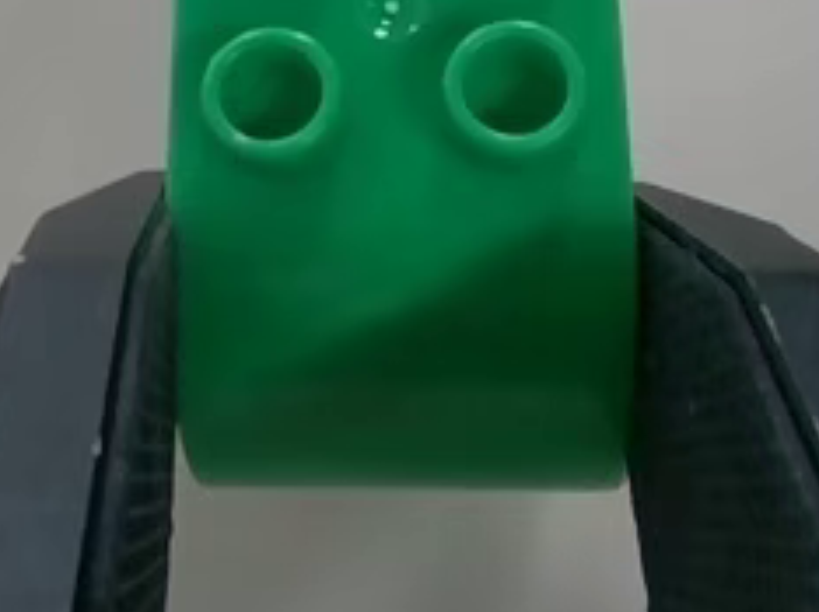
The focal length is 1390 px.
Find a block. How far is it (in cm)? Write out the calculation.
Pixel: (400, 106)
Opposite edges: (173, 108), (628, 108)
Size in pixels = 628 − 173 = 455 px
Physical size ≈ 2.9 cm
Depth = focal length × physical size ÷ size in pixels = 1390 × 2.9 ÷ 455 = 8.9 cm
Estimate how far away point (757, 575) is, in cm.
6.7
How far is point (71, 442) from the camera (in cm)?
6.5
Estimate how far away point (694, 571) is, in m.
0.07
